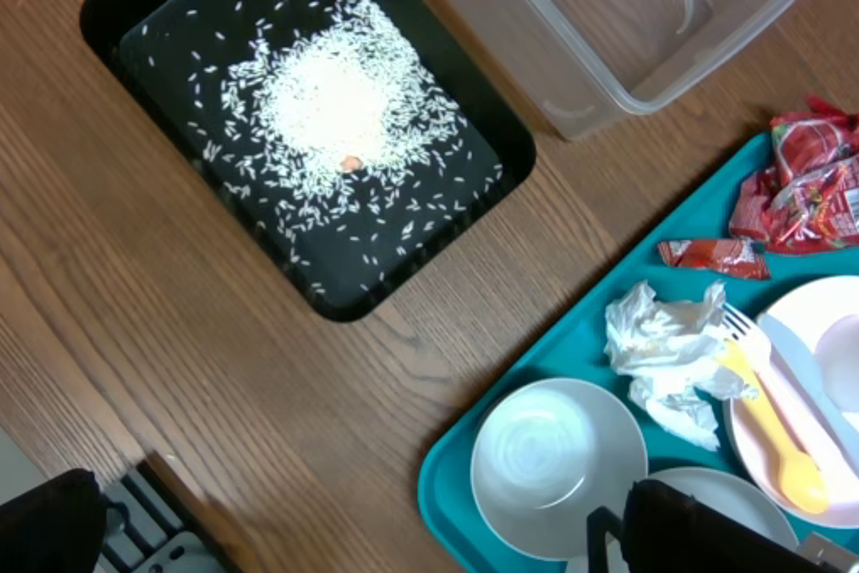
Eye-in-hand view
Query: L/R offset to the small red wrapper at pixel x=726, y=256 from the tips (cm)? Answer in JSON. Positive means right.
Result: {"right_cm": 26.0}
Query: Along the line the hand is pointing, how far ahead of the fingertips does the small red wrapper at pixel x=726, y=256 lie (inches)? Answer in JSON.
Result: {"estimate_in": 11.8}
